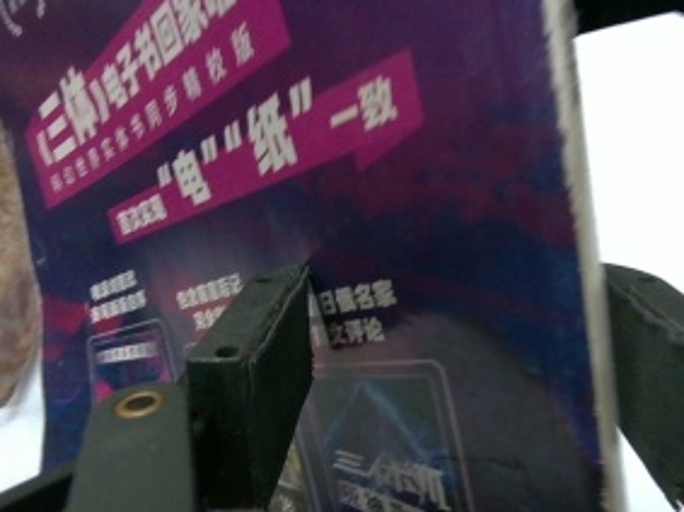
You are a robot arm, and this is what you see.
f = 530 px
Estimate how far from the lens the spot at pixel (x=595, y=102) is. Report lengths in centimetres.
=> Roughly 40.6 cm from the viewpoint.
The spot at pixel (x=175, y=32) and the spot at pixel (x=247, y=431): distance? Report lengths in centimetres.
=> Best guess: 10.6 cm.
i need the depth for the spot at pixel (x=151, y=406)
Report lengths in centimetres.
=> Estimated at 7.0 cm.
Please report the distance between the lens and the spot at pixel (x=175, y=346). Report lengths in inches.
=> Looks like 6.8 in.
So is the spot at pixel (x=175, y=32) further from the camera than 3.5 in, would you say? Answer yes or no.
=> Yes
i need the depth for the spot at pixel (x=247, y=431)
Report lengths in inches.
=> 2.9 in from the camera.
